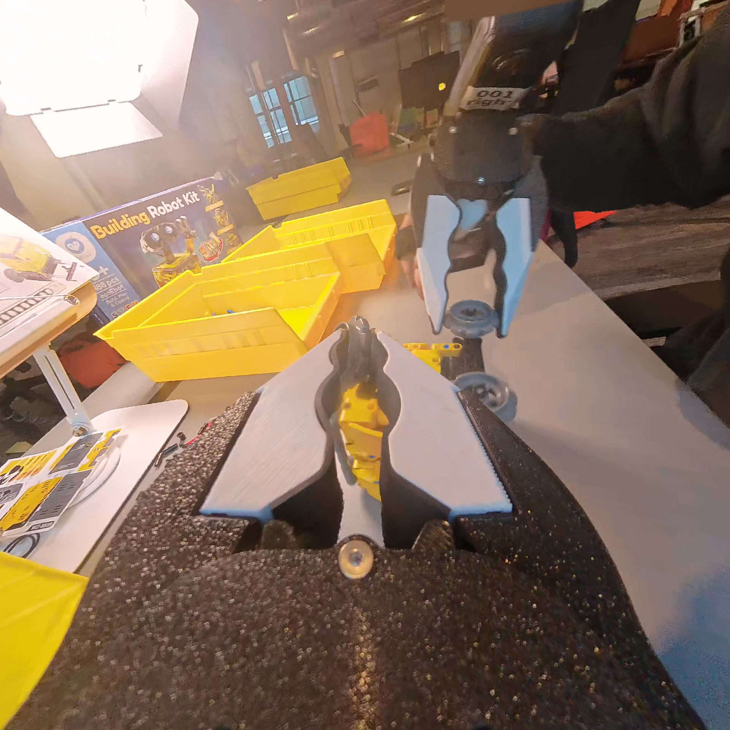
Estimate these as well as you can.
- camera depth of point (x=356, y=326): 15.2 cm
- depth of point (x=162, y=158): 58.2 cm
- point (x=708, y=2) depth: 279.5 cm
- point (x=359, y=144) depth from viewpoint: 303.9 cm
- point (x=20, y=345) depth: 26.4 cm
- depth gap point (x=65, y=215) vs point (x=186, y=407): 9.2 cm
